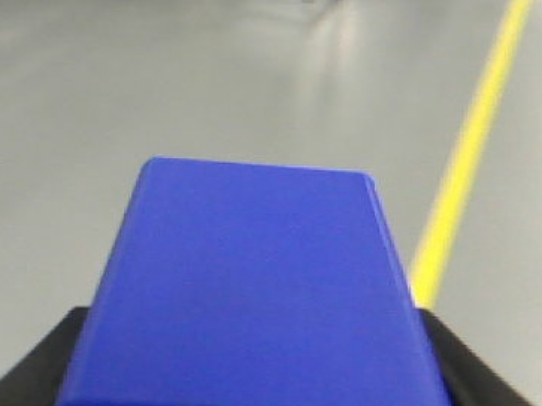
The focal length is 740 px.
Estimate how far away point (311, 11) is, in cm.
300.1
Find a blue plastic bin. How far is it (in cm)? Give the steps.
Location: (256, 335)
Opposite edges: (72, 358), (435, 358)
Span in the image = 435 - 72 = 363 px
Actual span ≈ 4.4 cm
Depth = focal length * actual span / span in the image = 740 * 4.4 / 363 = 9.0 cm
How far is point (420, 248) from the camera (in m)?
1.74
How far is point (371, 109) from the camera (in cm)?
230.8
